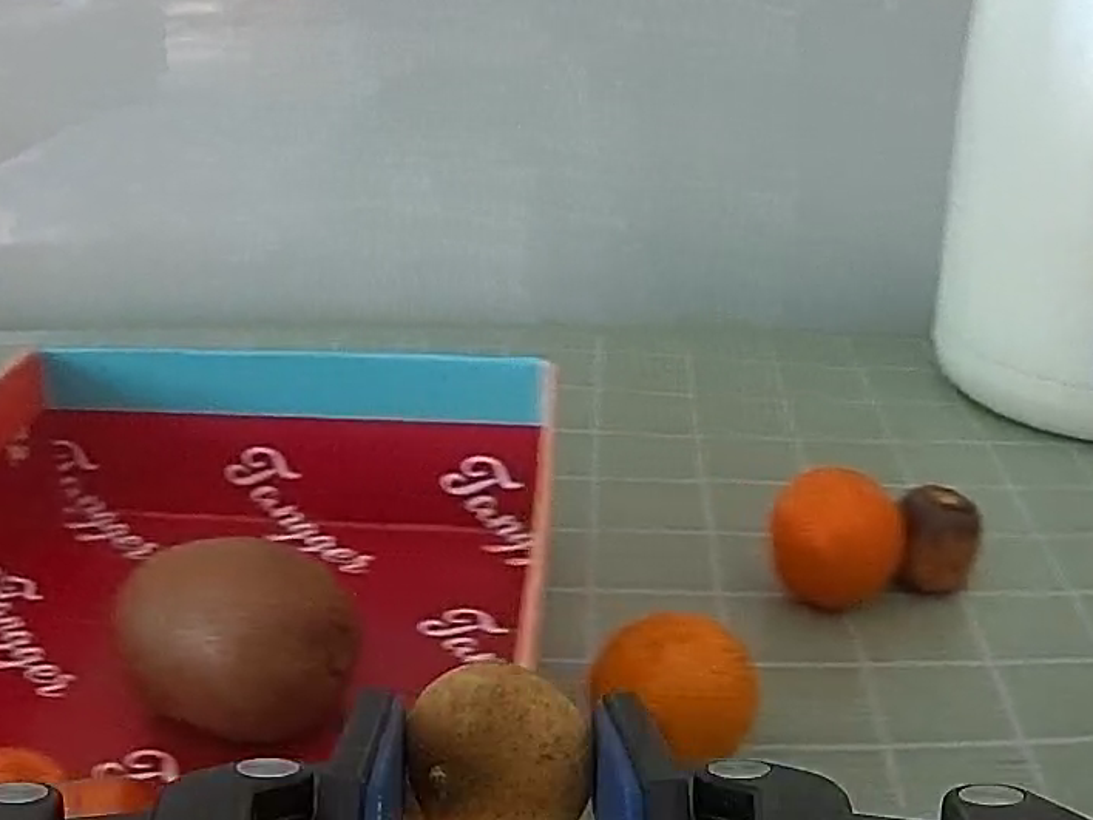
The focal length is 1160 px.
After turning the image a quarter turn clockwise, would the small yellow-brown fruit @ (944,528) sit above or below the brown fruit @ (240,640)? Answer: Below.
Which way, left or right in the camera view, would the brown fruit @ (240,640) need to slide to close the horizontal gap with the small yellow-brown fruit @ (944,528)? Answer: Right.
